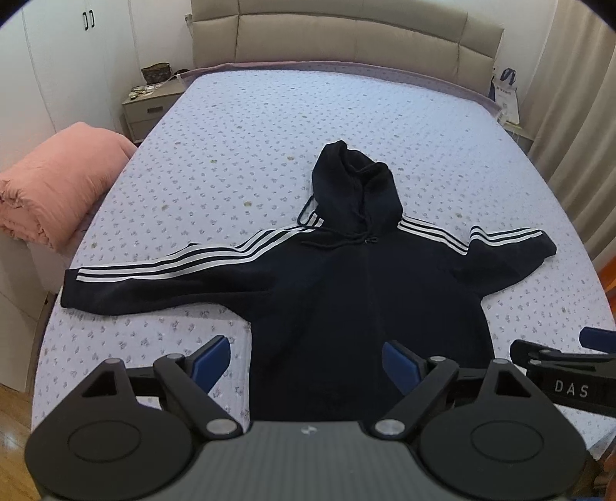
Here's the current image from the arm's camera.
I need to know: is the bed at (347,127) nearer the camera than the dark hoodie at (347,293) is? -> no
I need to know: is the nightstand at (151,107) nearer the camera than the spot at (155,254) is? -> no
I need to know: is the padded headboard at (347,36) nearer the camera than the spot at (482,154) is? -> no
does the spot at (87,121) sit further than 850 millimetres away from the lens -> yes
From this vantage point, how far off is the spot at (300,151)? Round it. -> approximately 83 centimetres
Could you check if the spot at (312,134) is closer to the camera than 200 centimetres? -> yes
